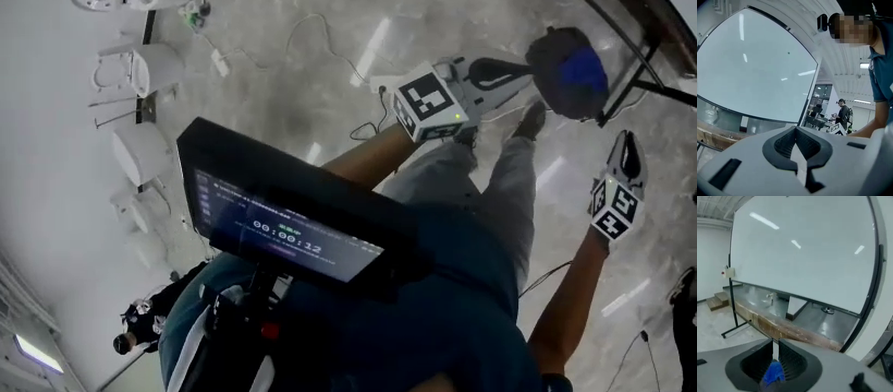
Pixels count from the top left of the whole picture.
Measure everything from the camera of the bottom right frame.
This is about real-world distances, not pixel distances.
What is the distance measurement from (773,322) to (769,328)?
5.15 inches

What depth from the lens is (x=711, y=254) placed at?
4.347 ft

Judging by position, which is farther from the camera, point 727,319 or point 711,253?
point 711,253

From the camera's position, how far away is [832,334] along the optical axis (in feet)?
3.067

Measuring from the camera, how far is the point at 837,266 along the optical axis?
0.308 meters

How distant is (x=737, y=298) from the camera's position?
1473 mm

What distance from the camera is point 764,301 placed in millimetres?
1586

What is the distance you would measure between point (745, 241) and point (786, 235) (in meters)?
0.391

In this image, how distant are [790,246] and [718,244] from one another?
2907 millimetres

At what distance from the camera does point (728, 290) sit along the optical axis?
195.5cm

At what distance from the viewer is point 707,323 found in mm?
742

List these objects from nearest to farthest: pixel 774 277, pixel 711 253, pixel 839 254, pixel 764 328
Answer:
pixel 839 254 → pixel 774 277 → pixel 764 328 → pixel 711 253

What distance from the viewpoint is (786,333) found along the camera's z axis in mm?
857

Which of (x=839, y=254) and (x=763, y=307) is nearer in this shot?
(x=839, y=254)

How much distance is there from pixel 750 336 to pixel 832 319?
1418 mm

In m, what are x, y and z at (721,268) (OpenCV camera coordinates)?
(-2.389, -0.977, 1.748)

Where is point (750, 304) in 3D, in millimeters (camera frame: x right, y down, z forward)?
(-894, 198, 1327)

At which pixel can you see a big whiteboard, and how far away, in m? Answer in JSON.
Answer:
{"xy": [809, 238], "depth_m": 0.326}
